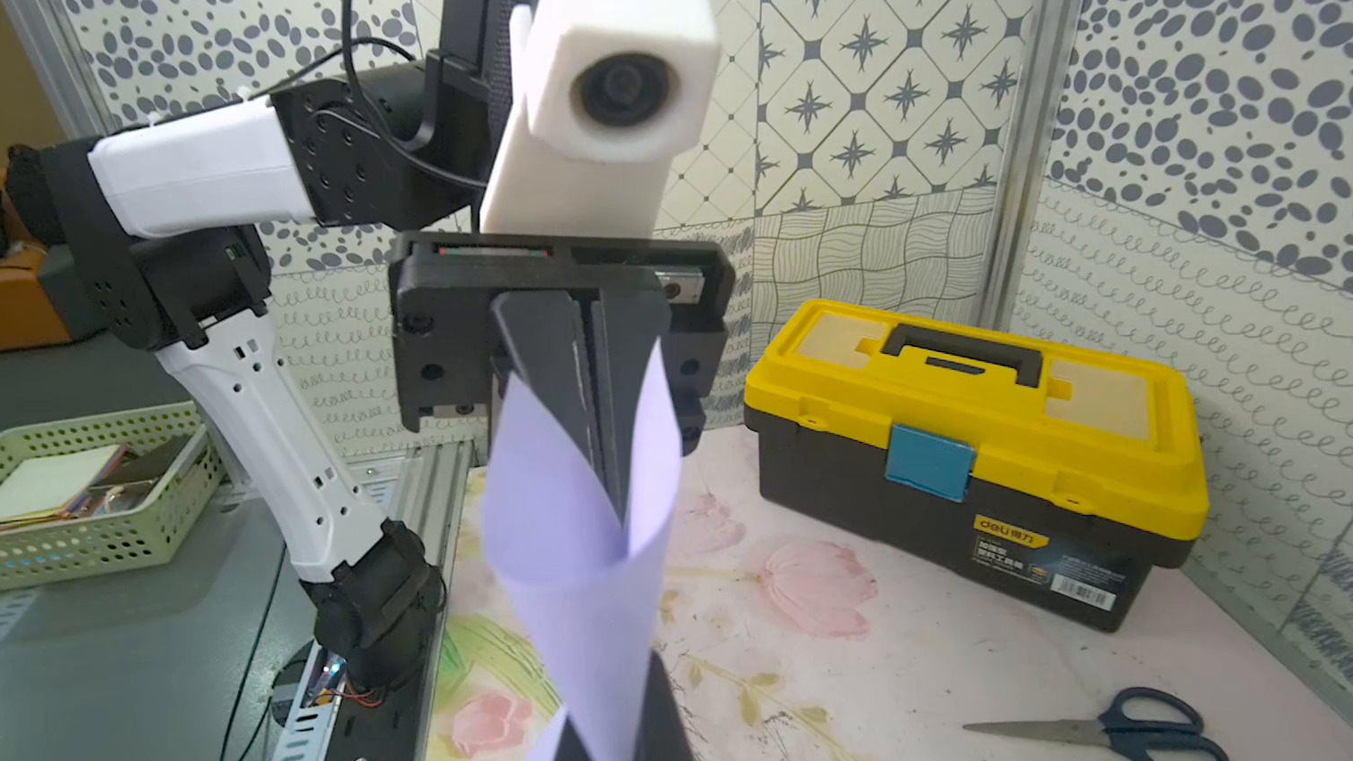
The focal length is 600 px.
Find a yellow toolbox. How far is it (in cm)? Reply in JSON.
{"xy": [1005, 454], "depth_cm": 49.2}
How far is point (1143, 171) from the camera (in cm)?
59.8
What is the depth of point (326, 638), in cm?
49.8
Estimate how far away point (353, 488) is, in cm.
48.5
